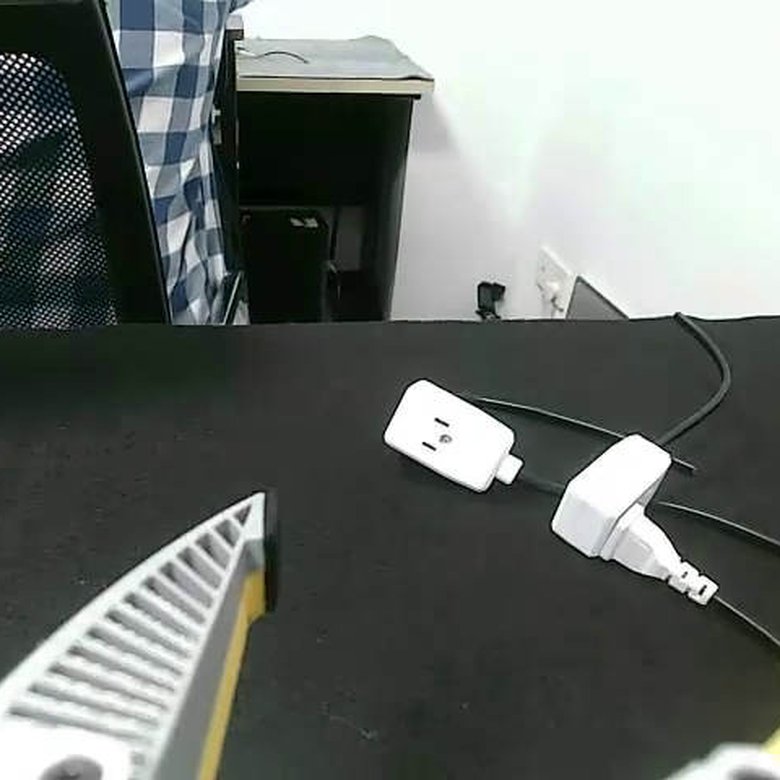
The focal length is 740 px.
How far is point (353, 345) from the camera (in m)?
0.36
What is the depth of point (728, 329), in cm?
38.4
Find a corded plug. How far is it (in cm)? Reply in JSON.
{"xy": [447, 434], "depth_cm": 28.4}
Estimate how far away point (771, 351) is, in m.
0.37
